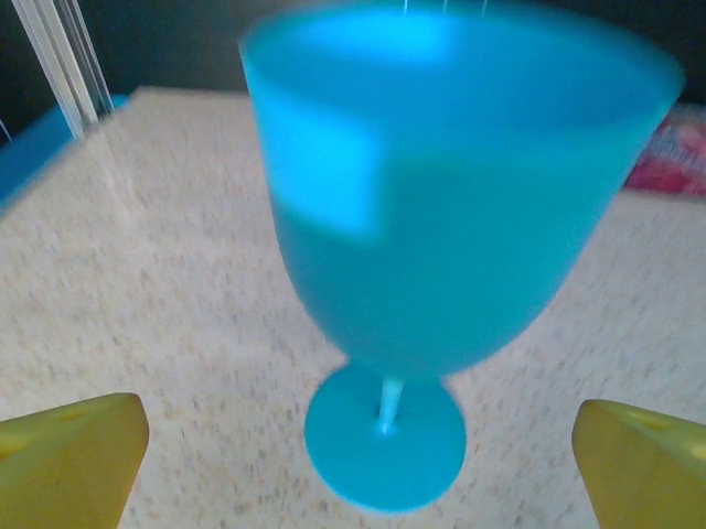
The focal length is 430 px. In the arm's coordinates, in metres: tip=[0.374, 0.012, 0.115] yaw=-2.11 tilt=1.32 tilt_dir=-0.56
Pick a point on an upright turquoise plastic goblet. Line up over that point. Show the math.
Upright turquoise plastic goblet: at (441, 220)
Going straight down, the gripper lands: below the picture
Gap right in the picture ~ 0.010 m
Gap up in the picture ~ 0.007 m
Picture right, in the arm's axes = (cos(yaw), sin(yaw)) = (cos(-2.11), sin(-2.11)) = (-0.513, -0.858)
Picture up, in the arm's axes = (-sin(yaw), cos(yaw)) = (0.858, -0.513)
Move = gap right * picture right + gap up * picture up = 0.010 * (-0.513, -0.858) + 0.007 * (0.858, -0.513) = (0.001, -0.012) m
Target = tip + move = (0.374, 0.012) + (0.001, -0.012) = (0.375, 0.000) m
Length of the move = sqrt(0.001**2 + (-0.012)**2) = 0.012 m
Lined up to begin with (within 0.02 m)? 0.012 < 0.02, so yes
